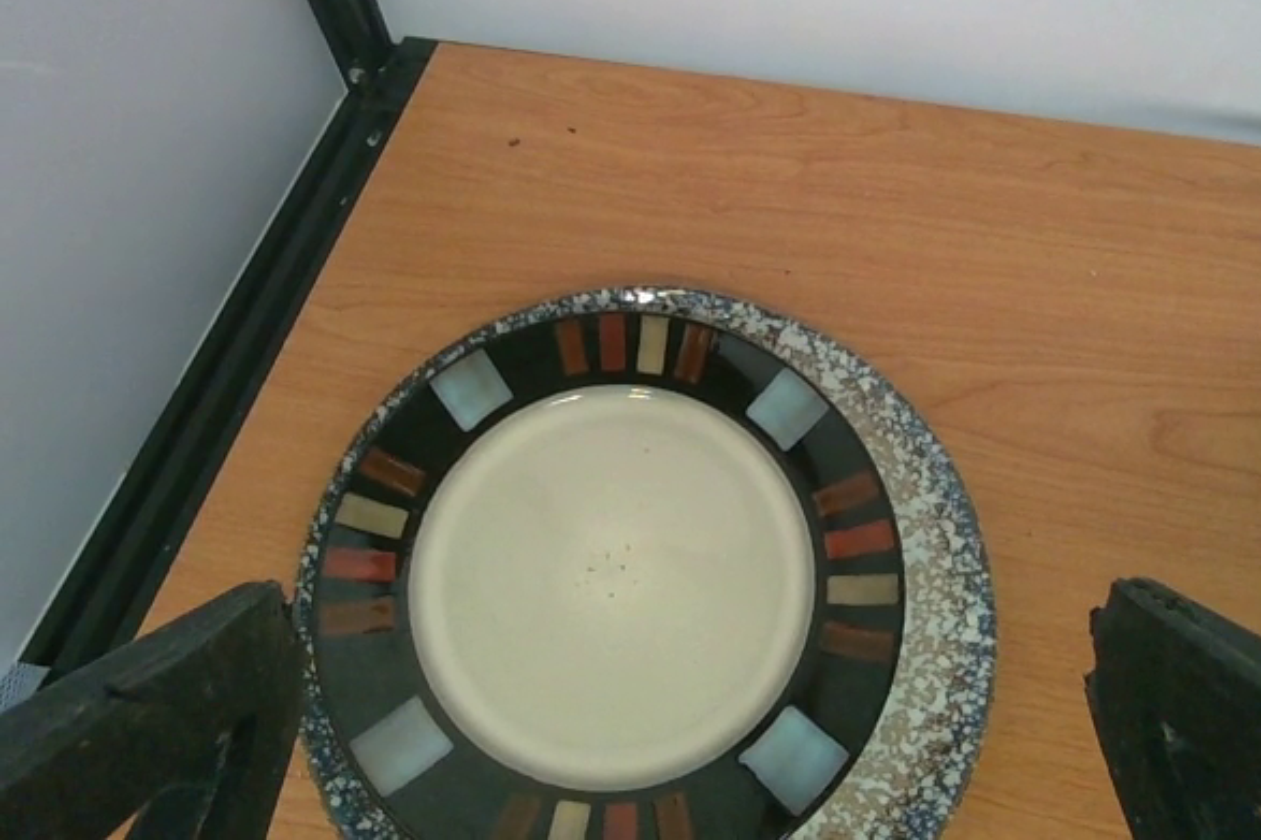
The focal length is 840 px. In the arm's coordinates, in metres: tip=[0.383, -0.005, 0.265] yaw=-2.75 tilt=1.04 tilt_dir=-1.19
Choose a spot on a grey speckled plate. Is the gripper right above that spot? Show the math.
Grey speckled plate: at (398, 765)
Spot straight below the gripper: (683, 811)
Error right in the image ~ -0.097 m
Error up in the image ~ 0.013 m
Image right, in the arm's axes = (cos(yaw), sin(yaw)) = (cos(-2.75), sin(-2.75)) = (-0.924, -0.382)
Image up, in the arm's axes = (-sin(yaw), cos(yaw)) = (0.382, -0.924)
Move = error right * image right + error up * image up = -0.097 * (-0.924, -0.382) + 0.013 * (0.382, -0.924) = (0.095, 0.025) m
Goal = tip + move = (0.383, -0.005) + (0.095, 0.025) = (0.478, 0.020) m
Distance to move = sqrt(0.095**2 + 0.025**2) = 0.098 m
Lined up (within 0.02 m)? 0.098 >= 0.02, so no
